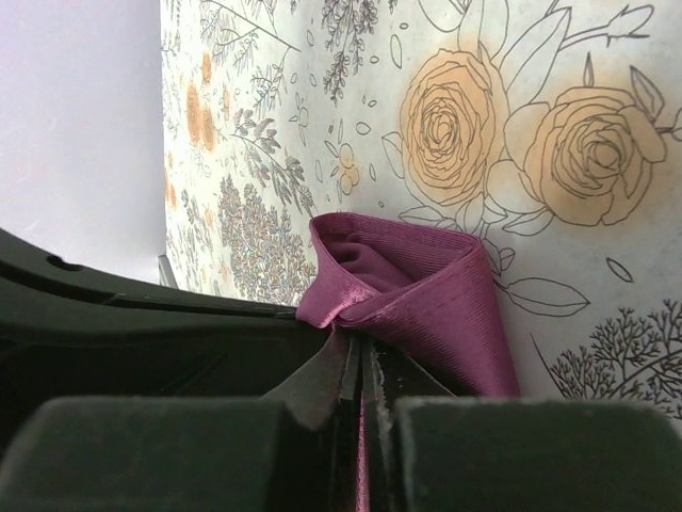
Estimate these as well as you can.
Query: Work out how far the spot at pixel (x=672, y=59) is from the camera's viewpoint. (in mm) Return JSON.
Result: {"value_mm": 70}
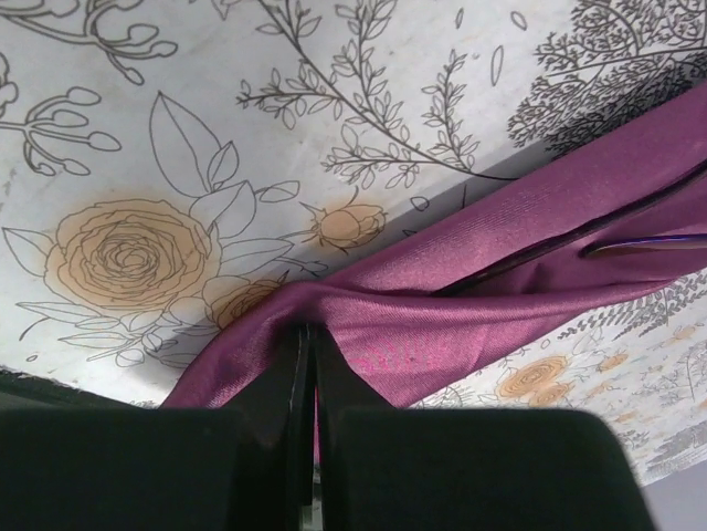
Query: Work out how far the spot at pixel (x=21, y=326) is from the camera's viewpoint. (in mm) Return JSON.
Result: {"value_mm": 117}
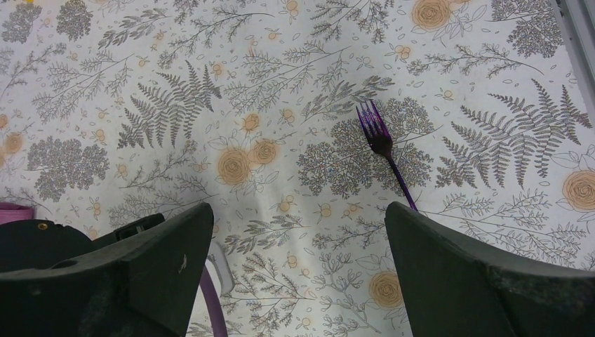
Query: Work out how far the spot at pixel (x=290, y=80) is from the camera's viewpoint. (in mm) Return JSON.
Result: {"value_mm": 354}
